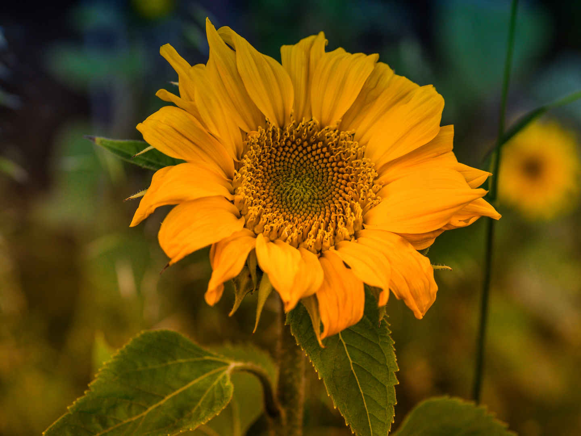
what depth is the blurred leaf near (561, 103) at
A) 462 millimeters
B) 230 millimeters
B)
Depth comparison between the golden pollen florets and the yellow petal near (421, 202): which is farther?
A) the yellow petal
B) the golden pollen florets
B)
Along the camera's viewing axis, how much farther is the spot at (322, 131) than the green leaf near (132, 150)?
A) 61 millimeters
B) 19 millimeters
C) 34 millimeters
D) 10 millimeters
C)
please estimate depth for the spot at (376, 158)
A) 378 millimeters
B) 222 millimeters
C) 130 millimeters
B)
